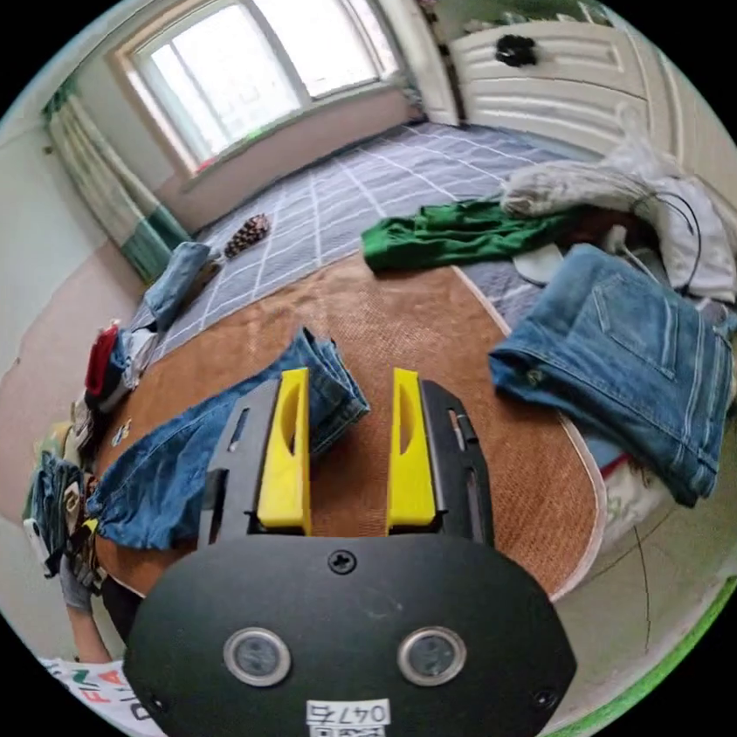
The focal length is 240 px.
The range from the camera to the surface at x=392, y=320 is 0.365m.
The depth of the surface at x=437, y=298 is 0.359m.
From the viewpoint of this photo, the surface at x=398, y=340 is 0.343m away.
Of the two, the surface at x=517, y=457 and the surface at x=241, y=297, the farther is the surface at x=241, y=297.
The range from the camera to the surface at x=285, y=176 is 1.358m.
